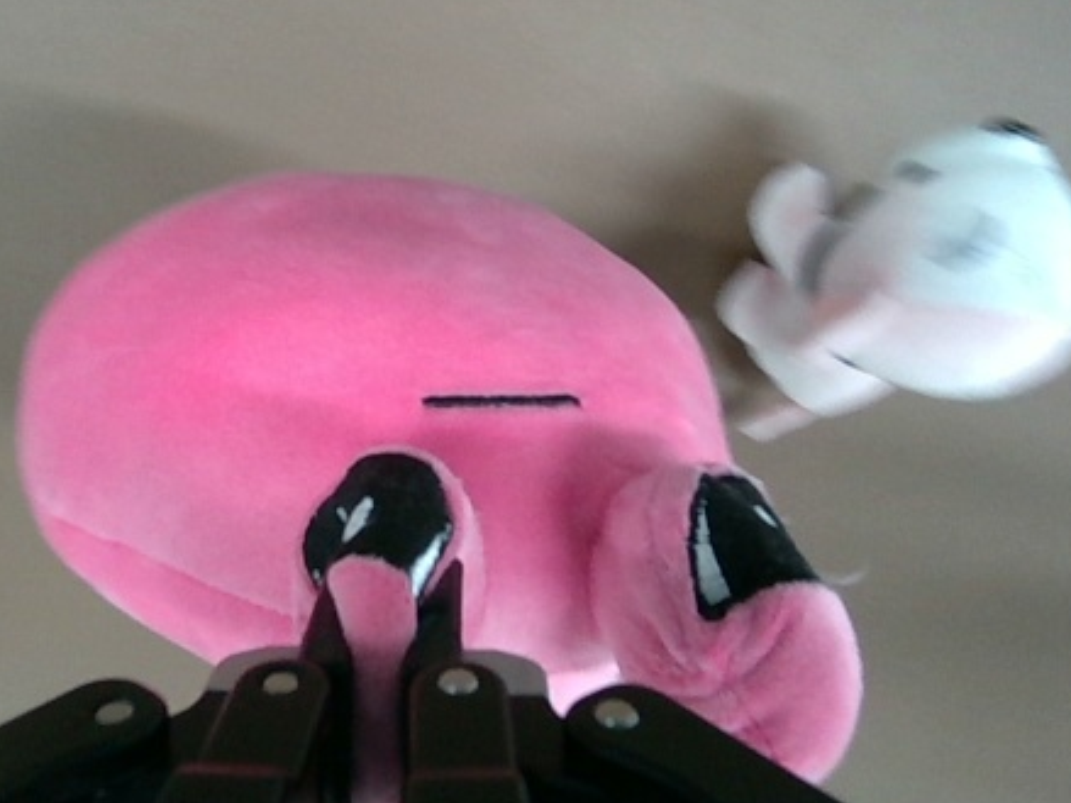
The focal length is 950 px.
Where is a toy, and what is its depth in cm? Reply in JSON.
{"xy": [945, 281], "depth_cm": 35.3}
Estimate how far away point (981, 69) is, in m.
0.500
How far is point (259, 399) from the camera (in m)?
0.190
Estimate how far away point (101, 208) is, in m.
0.453
